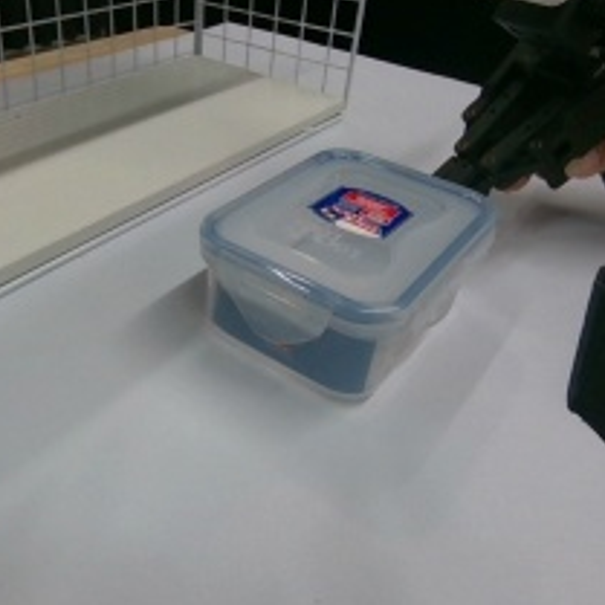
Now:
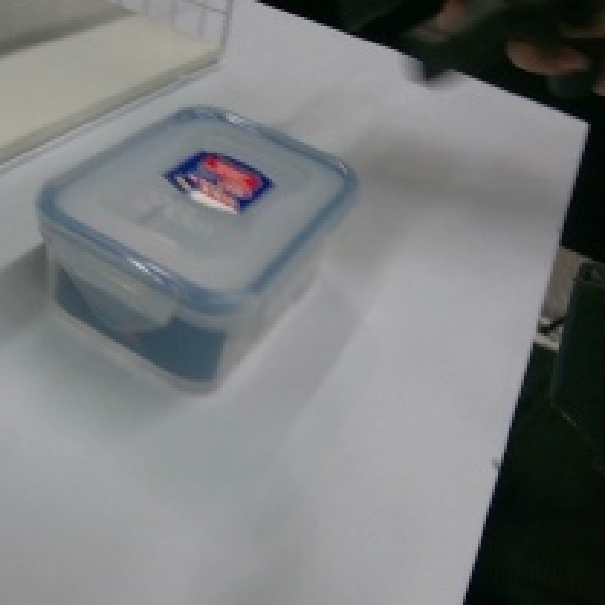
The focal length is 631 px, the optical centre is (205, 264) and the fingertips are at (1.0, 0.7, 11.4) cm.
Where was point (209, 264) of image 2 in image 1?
[358, 281]
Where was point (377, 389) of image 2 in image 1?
[525, 407]
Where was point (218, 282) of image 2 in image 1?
[367, 296]
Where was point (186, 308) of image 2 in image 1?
[339, 318]
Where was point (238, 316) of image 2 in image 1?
[388, 326]
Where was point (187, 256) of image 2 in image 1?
[337, 274]
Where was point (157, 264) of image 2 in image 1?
[311, 281]
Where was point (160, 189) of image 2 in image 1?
[308, 219]
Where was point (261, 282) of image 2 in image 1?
[408, 296]
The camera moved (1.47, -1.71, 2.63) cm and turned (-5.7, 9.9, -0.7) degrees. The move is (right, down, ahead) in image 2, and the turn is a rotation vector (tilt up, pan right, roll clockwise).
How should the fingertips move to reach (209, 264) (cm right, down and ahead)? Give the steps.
In image 1: (358, 281)
Lens distortion: small
With the camera's turn undone = (358, 281) rotated by (5.7, -9.9, 0.7) degrees = (246, 220)
Shift in y = 220 − 264 = -44 px
Pixels from centre = 220 − 264 = -44 px
Depth = (focal length × move down − pixels from centre × move ahead) ÷ shift = (631 × (-1.71) − (-44) × 2.63) ÷ (-44) = (-1079.01 − (-115.72)) ÷ (-44) = -963.29 ÷ (-44) = 21.9 cm
Right of the camera = (x − centre x) × depth ÷ focal length = (209 − 205) × 21.9 ÷ 631 = 0.1 cm
Down from the camera = (y − centre y) × depth ÷ focal length = (264 − 264) × 21.9 ÷ 631 = 0.0 cm
Offset = (right, down, depth) − fingertips = (0.1, 0.0, 21.9) − (1.0, 0.7, 11.4) = (-0.9, -0.7, 10.5) cm
Would the fingertips close on that exact spot? no
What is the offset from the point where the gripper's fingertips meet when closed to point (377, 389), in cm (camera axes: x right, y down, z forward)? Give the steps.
In image 1: (525, 407)
Lens distortion: small
With the camera's turn undone = (525, 407) rotated by (5.7, -9.9, 0.7) degrees = (393, 338)
Shift in y = 338 − 389 = -51 px
Pixels from centre = 338 − 264 = 74 px
Depth = (focal length × move down − pixels from centre × move ahead) ÷ shift = (631 × (-1.71) − 74 × 2.63) ÷ (-51) = (-1079.01 − 194.62) ÷ (-51) = -1273.63 ÷ (-51) = 25.0 cm
Right of the camera = (x − centre x) × depth ÷ focal length = (377 − 205) × 25.0 ÷ 631 = 6.8 cm
Down from the camera = (y − centre y) × depth ÷ focal length = (389 − 264) × 25.0 ÷ 631 = 5.0 cm
Offset = (right, down, depth) − fingertips = (6.8, 5.0, 25.0) − (1.0, 0.7, 11.4) = (5.8, 4.3, 13.6) cm
Would the fingertips close on that exact spot? no
